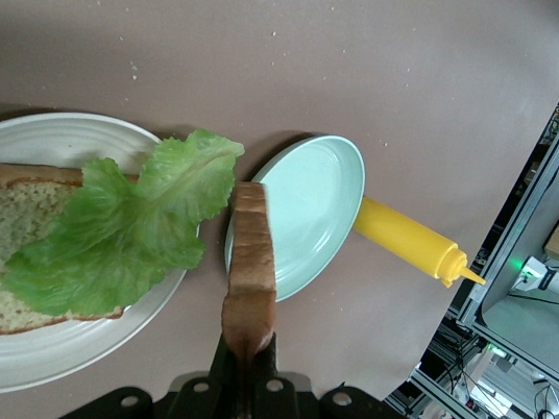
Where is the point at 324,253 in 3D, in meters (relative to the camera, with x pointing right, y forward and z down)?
(0.057, 0.514, 0.056)

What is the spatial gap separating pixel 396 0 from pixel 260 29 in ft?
0.617

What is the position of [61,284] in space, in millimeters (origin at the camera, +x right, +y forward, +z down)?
(-133, 243, 45)

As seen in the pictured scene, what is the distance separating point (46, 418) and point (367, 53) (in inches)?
17.96

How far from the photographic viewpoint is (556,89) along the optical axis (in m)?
1.066

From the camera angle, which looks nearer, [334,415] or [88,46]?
[334,415]

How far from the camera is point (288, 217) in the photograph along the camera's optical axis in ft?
1.475

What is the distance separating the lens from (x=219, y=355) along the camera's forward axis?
5.51 inches

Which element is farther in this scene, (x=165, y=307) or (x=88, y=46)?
(x=165, y=307)

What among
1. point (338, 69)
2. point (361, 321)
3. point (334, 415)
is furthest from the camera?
point (361, 321)

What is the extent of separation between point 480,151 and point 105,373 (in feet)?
2.607

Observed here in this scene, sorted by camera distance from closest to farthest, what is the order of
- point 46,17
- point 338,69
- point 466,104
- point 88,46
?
point 46,17 → point 88,46 → point 338,69 → point 466,104

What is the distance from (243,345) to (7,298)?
0.623 ft

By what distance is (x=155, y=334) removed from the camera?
15.36 inches

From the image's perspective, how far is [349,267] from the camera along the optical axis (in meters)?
0.640

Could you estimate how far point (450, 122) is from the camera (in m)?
0.658

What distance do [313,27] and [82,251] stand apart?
26.1cm

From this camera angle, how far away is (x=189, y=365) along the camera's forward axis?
0.454 metres

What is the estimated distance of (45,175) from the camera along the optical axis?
0.231 meters

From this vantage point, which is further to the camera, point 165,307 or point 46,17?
point 165,307

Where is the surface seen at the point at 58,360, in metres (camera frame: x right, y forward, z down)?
(-0.166, 0.301, 0.114)

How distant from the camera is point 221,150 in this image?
0.955 feet

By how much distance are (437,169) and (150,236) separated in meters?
0.586
